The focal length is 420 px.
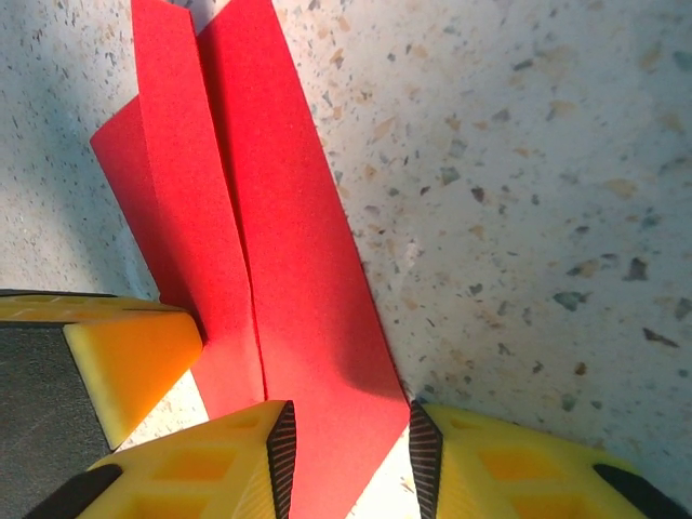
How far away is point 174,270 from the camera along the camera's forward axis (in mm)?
138

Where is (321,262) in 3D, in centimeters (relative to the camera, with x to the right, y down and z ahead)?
(-0.6, 0.0, 9.4)

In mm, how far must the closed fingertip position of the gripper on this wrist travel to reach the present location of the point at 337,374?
14

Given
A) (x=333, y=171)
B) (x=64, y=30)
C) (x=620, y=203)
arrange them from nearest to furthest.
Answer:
(x=620, y=203) → (x=333, y=171) → (x=64, y=30)

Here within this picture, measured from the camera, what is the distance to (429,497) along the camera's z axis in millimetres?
77

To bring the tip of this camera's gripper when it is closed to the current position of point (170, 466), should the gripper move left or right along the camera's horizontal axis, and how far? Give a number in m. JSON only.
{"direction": "left", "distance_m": 0.029}

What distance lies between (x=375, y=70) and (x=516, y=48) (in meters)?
0.023

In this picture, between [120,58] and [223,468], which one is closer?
[223,468]

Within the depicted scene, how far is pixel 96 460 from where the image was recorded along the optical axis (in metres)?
0.108

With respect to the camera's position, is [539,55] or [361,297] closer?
[539,55]

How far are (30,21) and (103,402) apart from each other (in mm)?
135

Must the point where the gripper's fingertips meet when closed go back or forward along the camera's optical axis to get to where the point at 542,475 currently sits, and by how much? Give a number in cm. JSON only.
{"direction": "back", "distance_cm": 2.9}

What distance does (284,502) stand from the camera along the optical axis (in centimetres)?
8.3

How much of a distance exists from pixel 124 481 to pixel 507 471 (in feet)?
0.193

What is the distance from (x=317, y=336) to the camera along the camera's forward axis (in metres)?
0.104

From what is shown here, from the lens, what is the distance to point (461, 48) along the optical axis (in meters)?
0.061

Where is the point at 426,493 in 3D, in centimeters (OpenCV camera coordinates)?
(1.5, 4.4, 8.0)

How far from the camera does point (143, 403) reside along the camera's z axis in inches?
4.54

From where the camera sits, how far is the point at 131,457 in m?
0.065

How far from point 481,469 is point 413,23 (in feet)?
0.223

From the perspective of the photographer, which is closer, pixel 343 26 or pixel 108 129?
pixel 343 26

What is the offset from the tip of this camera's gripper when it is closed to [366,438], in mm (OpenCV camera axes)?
(3, 9, 13)

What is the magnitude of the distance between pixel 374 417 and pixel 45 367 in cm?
8.1

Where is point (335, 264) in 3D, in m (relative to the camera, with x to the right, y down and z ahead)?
(-0.003, 0.000, 0.092)

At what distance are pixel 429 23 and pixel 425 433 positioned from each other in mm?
70

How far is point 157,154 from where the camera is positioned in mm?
117

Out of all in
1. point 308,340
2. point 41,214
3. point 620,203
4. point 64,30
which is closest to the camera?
point 620,203
